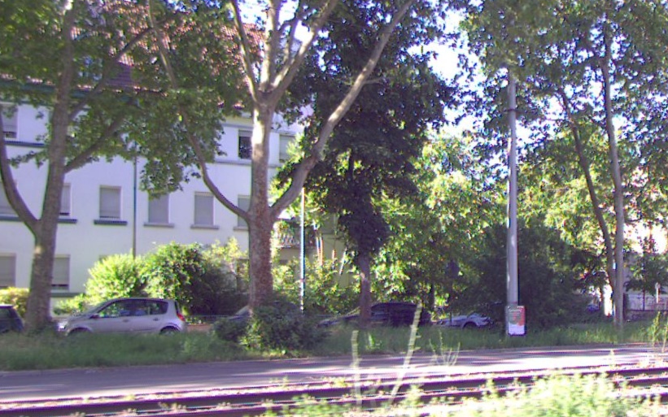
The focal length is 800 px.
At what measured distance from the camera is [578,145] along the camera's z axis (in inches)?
1367

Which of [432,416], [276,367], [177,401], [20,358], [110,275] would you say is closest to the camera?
[432,416]

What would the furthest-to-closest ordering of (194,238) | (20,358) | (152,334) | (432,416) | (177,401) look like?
(194,238) > (152,334) > (20,358) > (177,401) > (432,416)

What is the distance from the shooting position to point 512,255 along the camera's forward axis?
984 inches

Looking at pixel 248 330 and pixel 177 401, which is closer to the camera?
pixel 177 401

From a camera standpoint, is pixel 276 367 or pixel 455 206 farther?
pixel 455 206

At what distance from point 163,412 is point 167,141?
20379mm

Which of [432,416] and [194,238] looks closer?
[432,416]

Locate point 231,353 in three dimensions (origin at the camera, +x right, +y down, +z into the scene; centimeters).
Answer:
(-243, 336, 1949)

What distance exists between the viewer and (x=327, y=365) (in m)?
15.4

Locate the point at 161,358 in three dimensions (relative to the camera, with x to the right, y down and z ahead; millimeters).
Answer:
(-3917, 3317, 18750)

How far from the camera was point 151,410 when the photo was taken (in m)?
9.55

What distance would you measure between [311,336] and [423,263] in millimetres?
22234

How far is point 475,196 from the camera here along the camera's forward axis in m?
44.8

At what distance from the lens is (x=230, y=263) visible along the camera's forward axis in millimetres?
40820

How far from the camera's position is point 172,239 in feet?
121

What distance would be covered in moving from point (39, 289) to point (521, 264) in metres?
15.0

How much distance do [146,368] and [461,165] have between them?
30.7 m

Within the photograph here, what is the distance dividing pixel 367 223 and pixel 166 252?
11256 millimetres

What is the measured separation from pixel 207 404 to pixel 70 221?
31.1 meters

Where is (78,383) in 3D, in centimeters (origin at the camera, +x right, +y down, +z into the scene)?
(-387, 259, 1259)

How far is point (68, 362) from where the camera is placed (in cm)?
1791

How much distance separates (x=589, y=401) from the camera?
5216 mm
